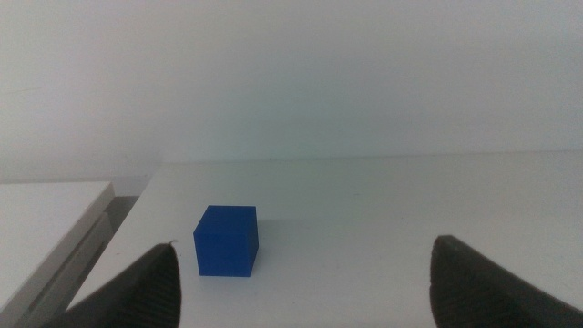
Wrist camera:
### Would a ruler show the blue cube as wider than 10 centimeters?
No.

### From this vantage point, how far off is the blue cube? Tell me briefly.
Depth: 38.4 centimeters.

